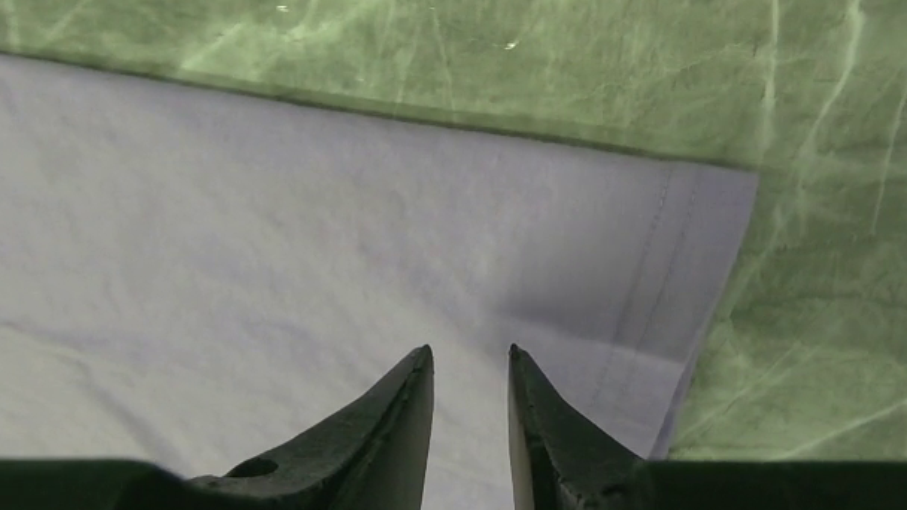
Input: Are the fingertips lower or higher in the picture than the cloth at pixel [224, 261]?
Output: Lower.
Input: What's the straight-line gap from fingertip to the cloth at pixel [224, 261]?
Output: About 10.3 cm.
